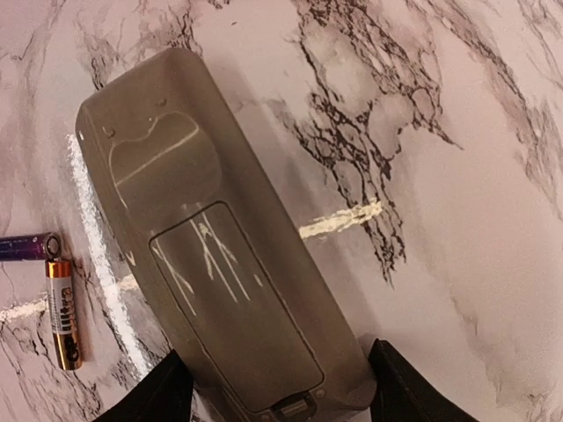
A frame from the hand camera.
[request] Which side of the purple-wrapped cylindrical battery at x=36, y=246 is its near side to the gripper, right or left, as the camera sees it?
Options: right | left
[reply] right
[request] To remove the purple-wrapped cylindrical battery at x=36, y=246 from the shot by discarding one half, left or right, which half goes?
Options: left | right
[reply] left
